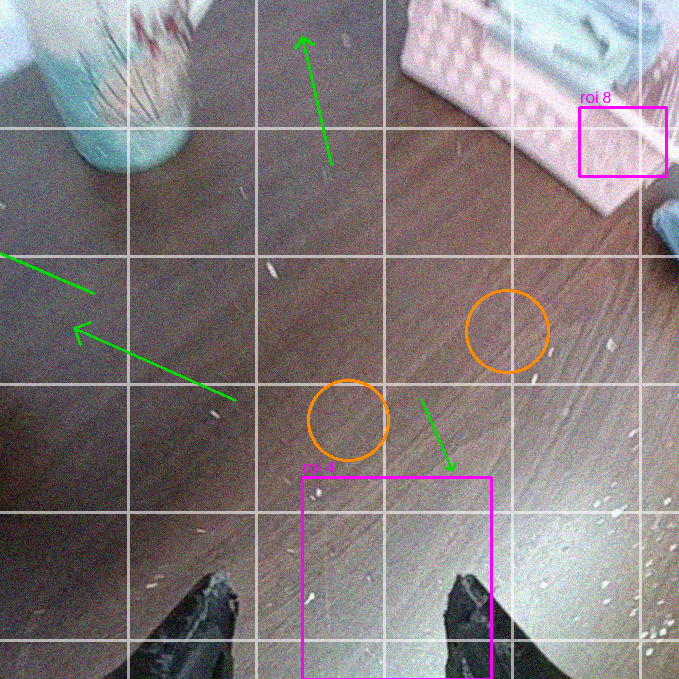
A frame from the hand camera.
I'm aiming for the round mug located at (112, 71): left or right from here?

left

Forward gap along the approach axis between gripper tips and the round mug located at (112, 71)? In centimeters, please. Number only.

15.3

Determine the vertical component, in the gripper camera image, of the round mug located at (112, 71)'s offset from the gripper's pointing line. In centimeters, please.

up: 13.3

